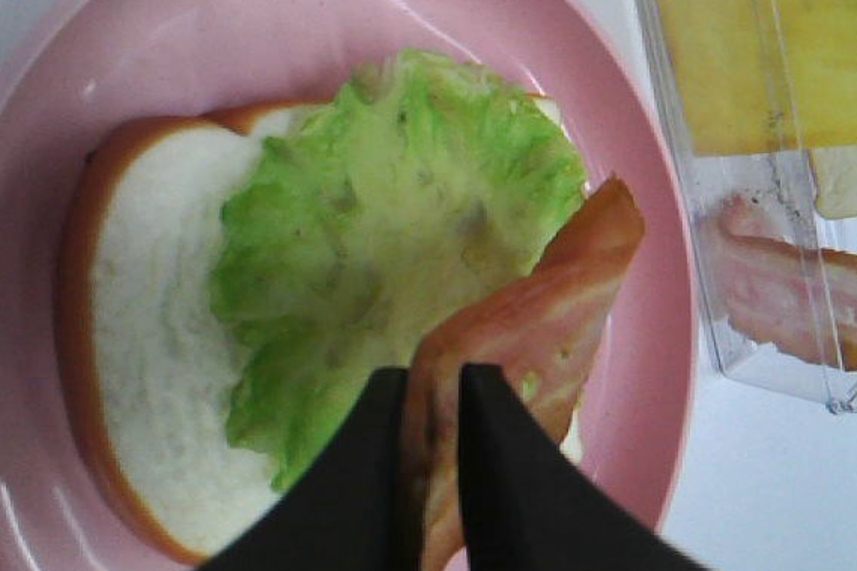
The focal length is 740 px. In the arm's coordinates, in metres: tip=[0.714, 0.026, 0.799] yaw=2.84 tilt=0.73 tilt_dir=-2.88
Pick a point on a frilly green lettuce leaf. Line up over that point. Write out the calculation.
Frilly green lettuce leaf: at (391, 229)
Where the gripper would land: (304, 375)
Error right in the picture ≈ 0.021 m
Error up in the picture ≈ 0.031 m
Picture right, in the arm's axes = (cos(yaw), sin(yaw)) = (cos(2.84), sin(2.84)) = (-0.955, 0.297)
Picture up, in the arm's axes = (-sin(yaw), cos(yaw)) = (-0.297, -0.955)
Move = error right × picture right + error up × picture up = 0.021 × (-0.955, 0.297) + 0.031 × (-0.297, -0.955) = (-0.029, -0.023) m
Target = tip + move = (0.714, 0.026) + (-0.029, -0.023) = (0.685, 0.003) m
Length of the move = √((-0.029)² + (-0.023)²) = 0.037 m
Lined up already (within 0.02 m)? 0.037 ≥ 0.02, so no
